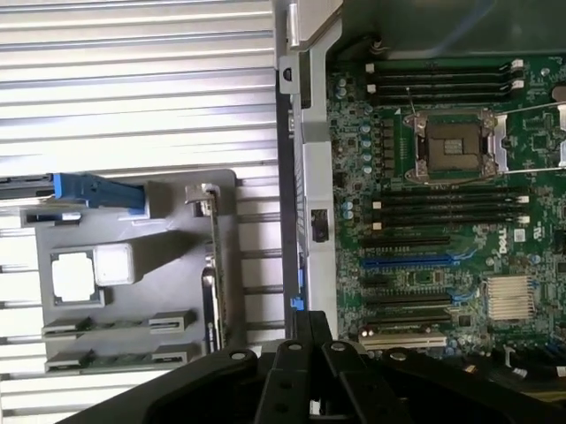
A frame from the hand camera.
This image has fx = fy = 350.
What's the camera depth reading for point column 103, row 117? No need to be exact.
15 inches.
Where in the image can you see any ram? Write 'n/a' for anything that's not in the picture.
column 116, row 359
